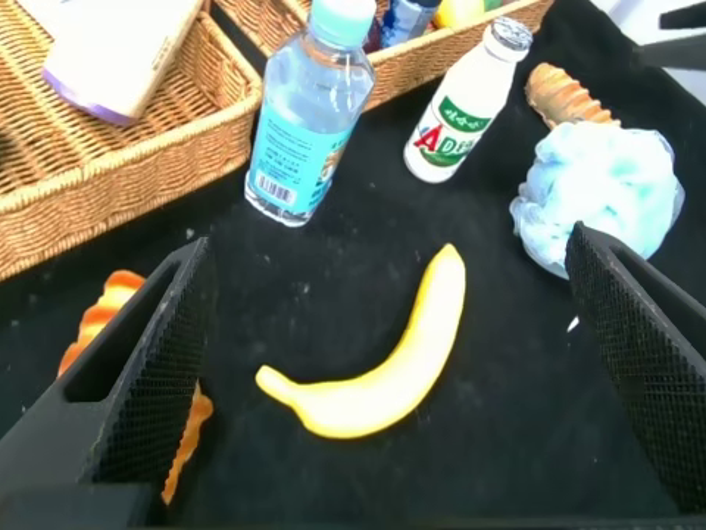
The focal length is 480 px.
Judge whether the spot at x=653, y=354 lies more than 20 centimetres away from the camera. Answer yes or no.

No

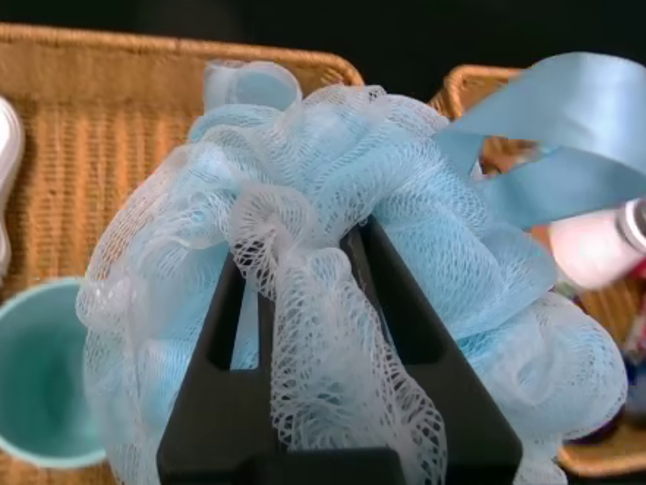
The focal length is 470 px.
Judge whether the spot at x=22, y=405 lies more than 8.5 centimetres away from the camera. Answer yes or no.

Yes

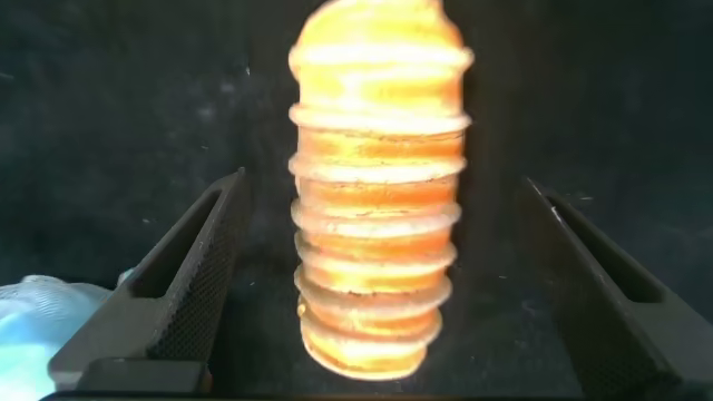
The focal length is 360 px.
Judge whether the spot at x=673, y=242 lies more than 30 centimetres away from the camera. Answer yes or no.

No

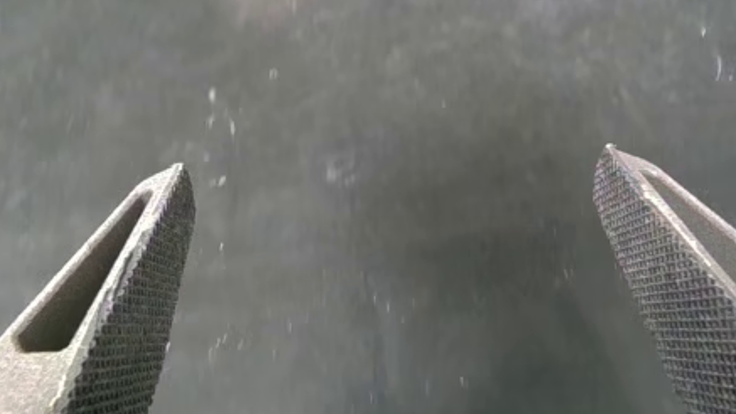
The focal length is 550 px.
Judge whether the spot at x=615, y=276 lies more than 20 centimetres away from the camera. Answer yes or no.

Yes

